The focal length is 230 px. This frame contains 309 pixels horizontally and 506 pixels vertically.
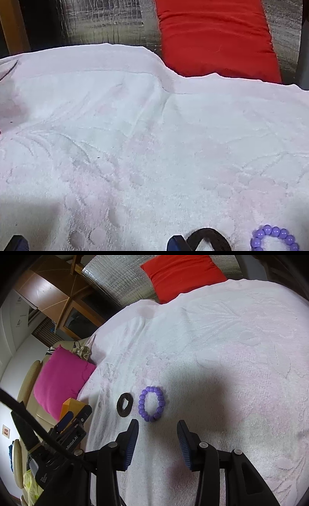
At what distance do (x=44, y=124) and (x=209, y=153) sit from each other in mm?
282

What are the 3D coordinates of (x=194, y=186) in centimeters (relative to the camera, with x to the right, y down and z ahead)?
(4.2, 6.0, 23.0)

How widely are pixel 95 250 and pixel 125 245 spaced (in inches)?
1.02

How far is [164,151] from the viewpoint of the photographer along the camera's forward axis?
0.935 feet

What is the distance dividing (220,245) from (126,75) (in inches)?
14.34

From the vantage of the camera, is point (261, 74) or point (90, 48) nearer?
point (90, 48)

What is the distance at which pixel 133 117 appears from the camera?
0.363 m

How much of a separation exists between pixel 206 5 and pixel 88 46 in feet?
1.452

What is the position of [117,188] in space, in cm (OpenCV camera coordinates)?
(-3.7, 6.4, 22.7)

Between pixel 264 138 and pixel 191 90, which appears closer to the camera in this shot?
pixel 264 138

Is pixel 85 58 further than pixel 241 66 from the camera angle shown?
No

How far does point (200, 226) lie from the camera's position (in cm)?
18.9

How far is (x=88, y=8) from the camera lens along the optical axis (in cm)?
82.6

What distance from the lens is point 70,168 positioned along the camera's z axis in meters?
0.251

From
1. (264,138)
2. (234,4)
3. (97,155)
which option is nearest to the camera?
(97,155)

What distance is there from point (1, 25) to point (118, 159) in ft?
2.393

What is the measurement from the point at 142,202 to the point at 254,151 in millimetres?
168

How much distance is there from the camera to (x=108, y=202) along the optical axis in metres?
0.211

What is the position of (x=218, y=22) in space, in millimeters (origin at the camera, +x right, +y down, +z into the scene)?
(225, -346, 700)

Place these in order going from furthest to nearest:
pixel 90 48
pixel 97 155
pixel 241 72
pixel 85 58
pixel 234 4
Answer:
pixel 234 4 → pixel 241 72 → pixel 90 48 → pixel 85 58 → pixel 97 155

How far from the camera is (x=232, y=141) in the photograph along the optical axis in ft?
1.015

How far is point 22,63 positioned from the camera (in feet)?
1.626

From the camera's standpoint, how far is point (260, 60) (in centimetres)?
67.2
